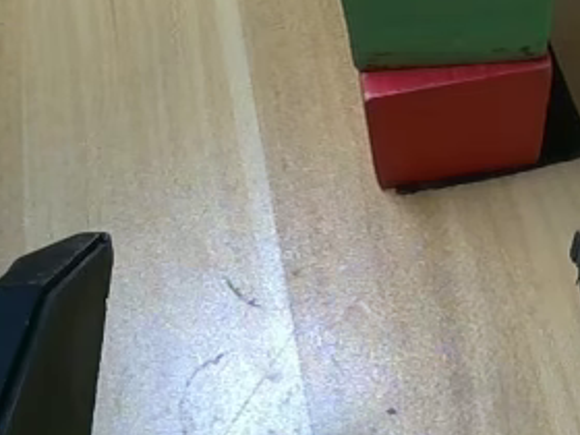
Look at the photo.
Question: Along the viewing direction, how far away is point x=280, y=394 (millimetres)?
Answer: 189 millimetres

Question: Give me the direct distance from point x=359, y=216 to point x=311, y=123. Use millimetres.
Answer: 32 millimetres

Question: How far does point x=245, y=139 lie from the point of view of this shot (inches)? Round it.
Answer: 9 inches

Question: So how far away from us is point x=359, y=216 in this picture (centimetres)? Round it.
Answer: 21 centimetres

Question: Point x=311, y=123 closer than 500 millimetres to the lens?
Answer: yes

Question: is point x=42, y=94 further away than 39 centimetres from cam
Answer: no

